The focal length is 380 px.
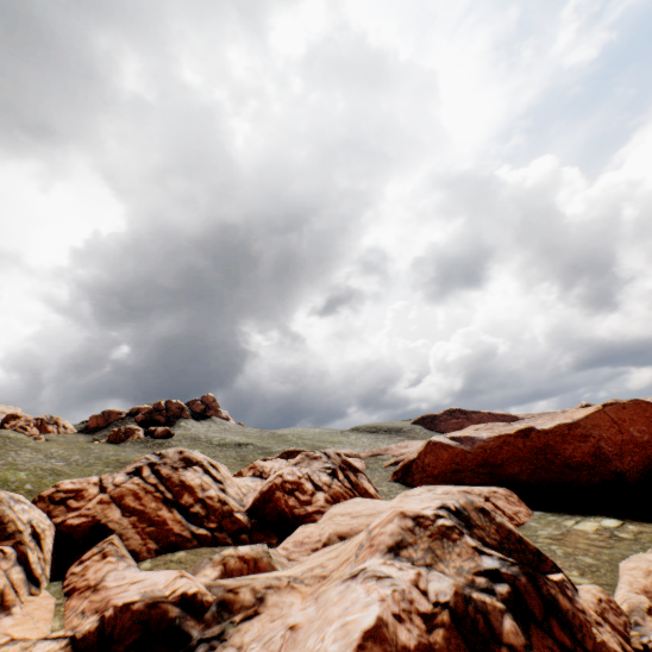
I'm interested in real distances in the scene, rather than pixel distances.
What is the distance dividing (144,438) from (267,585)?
62703 mm

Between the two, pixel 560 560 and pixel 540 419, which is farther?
pixel 540 419

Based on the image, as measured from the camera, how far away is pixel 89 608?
18986 millimetres

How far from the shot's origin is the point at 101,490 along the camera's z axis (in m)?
30.0

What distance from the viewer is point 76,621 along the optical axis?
18481 millimetres

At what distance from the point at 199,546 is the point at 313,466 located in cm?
1360

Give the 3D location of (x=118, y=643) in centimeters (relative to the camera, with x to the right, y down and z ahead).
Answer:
(-873, 1336, 1549)

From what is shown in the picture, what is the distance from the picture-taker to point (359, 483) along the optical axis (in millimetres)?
39077

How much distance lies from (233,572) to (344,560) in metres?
7.61

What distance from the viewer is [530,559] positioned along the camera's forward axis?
1746 cm

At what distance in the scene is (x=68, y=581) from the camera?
22635mm

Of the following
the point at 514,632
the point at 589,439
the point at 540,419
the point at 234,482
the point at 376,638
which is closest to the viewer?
the point at 376,638

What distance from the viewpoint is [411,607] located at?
1212 centimetres

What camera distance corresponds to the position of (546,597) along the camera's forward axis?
14.0 m

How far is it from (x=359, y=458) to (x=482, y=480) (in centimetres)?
2045

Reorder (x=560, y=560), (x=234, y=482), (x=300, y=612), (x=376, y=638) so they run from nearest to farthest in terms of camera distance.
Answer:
(x=376, y=638)
(x=300, y=612)
(x=560, y=560)
(x=234, y=482)

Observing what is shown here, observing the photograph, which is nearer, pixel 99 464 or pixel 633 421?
pixel 633 421

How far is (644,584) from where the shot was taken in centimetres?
1986

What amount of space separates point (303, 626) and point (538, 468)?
41.0 metres

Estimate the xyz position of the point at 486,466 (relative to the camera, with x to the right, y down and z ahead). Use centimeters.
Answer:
(1890, 1707, 4668)

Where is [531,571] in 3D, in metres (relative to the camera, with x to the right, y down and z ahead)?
(7.44, 9.06, 14.42)

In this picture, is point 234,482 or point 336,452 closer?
point 234,482

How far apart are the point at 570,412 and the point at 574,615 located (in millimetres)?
42296
